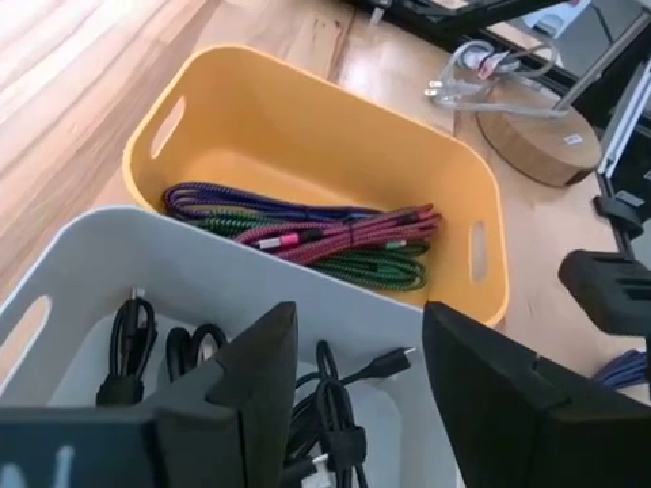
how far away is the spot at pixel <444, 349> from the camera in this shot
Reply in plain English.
The estimated depth of the spot at pixel <444, 349> from the camera is 9.0 centimetres.

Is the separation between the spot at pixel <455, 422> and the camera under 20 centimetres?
yep

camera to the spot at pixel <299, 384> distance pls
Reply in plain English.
The spot at pixel <299, 384> is at a depth of 22.9 centimetres.

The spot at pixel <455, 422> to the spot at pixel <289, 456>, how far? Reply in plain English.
A string stretched from the spot at pixel <455, 422> to the spot at pixel <289, 456> would measure 13.5 centimetres.

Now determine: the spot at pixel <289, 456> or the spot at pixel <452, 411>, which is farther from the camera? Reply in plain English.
Ranking the spot at pixel <289, 456> and the spot at pixel <452, 411> by depth, the farther comes out as the spot at pixel <289, 456>.

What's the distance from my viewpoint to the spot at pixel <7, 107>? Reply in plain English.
Looking through the camera, the spot at pixel <7, 107> is about 28.3 centimetres away.

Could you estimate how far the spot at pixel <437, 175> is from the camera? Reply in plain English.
As far as I can tell, the spot at pixel <437, 175> is 31.3 centimetres from the camera.

